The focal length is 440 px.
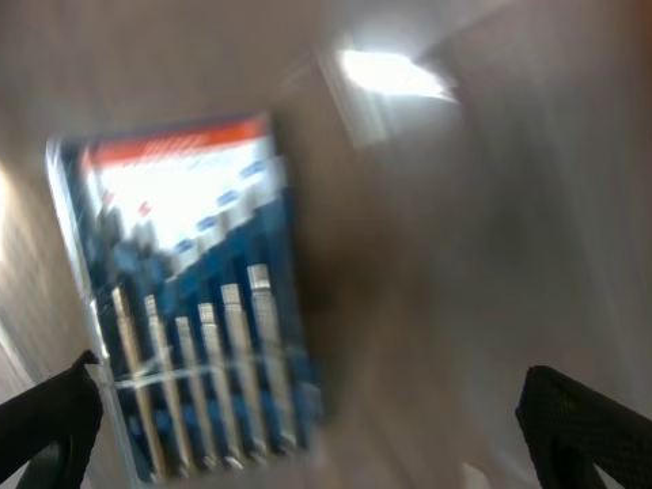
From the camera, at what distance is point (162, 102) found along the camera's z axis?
15.7cm

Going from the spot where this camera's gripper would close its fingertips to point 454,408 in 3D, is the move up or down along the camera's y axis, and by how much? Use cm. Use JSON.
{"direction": "down", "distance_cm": 3.8}

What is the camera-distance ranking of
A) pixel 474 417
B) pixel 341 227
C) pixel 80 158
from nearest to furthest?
pixel 80 158 < pixel 341 227 < pixel 474 417

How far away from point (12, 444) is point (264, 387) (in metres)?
0.105

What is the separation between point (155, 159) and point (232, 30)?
56 millimetres

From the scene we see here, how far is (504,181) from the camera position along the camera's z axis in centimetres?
18.7

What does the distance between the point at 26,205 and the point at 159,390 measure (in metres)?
0.083

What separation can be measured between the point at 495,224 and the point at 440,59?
7.1 cm

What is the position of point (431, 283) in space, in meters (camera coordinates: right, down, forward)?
(0.044, 0.016, 0.186)

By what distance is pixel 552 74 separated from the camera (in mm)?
183

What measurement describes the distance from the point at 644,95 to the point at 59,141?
0.774 ft

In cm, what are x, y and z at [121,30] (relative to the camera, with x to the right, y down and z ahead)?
(-7.3, -7.6, 15.2)

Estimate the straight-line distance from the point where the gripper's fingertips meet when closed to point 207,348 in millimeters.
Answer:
74

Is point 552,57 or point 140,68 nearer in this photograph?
point 140,68

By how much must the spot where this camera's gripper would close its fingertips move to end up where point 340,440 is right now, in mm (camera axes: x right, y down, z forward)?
(11, 49, 93)

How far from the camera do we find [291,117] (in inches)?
6.55

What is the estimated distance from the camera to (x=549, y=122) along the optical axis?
0.186 m

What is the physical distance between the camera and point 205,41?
6.21 inches

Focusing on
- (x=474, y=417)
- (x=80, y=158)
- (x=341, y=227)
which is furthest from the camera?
(x=474, y=417)

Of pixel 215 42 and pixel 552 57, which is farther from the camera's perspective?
pixel 552 57

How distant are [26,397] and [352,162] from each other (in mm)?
131

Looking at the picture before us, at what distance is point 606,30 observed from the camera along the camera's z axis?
7.24 inches

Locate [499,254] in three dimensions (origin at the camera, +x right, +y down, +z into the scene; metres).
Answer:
(0.073, 0.004, 0.191)

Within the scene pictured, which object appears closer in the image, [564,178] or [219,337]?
[219,337]

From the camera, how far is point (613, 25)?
18.4cm

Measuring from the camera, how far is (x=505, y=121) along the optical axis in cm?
18.2

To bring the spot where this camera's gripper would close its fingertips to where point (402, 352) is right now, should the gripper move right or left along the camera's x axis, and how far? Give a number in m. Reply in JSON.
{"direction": "right", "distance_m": 0.037}
